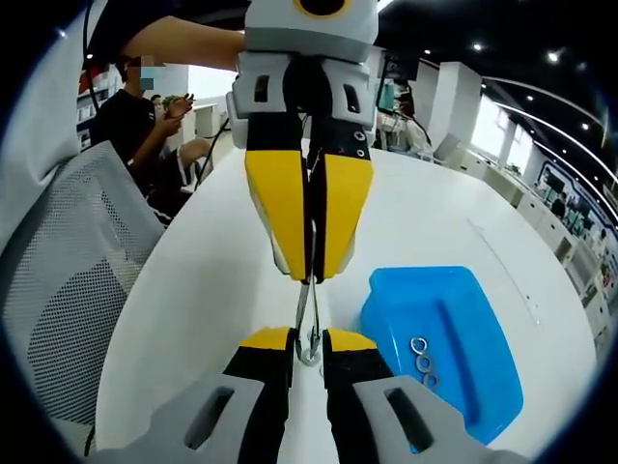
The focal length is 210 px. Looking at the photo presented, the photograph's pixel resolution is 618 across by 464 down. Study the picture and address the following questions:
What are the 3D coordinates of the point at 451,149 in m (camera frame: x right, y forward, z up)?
(1.553, 1.710, 0.965)

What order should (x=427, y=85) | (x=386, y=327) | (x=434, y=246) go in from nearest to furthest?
(x=386, y=327)
(x=434, y=246)
(x=427, y=85)

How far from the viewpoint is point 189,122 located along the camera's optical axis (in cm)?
248.1

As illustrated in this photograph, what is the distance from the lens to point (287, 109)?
0.250ft

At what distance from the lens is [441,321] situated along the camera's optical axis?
17.0 centimetres

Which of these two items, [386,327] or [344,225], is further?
[386,327]

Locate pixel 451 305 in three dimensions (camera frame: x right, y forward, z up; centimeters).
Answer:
(15.3, 17.4, -7.5)

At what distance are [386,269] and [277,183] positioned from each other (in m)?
0.120

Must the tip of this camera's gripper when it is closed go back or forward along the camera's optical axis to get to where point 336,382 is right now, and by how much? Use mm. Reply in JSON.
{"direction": "back", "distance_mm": 67}

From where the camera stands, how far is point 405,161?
64.0 centimetres

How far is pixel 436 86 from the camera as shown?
2855 millimetres

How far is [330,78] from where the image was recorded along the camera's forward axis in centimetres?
8.7

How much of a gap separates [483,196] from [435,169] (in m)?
0.223

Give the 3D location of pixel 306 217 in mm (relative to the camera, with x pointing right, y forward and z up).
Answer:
(-1, 71, 7)

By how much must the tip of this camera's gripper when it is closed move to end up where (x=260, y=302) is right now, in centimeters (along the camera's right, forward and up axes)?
(-5.0, 5.2, 0.2)

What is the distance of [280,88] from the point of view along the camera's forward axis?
78 mm

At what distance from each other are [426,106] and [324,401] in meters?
4.888

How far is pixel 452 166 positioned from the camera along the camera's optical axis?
2.925 meters

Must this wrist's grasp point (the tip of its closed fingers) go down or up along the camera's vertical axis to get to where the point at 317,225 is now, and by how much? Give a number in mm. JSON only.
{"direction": "up", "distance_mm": 66}

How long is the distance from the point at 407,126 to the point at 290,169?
2374mm

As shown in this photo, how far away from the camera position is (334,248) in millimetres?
72

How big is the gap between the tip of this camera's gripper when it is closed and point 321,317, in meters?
0.048

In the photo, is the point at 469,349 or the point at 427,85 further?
the point at 427,85

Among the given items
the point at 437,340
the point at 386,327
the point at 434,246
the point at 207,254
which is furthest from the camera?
the point at 434,246

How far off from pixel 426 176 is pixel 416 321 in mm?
536

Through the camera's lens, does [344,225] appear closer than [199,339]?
Yes

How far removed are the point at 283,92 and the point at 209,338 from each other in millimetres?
180
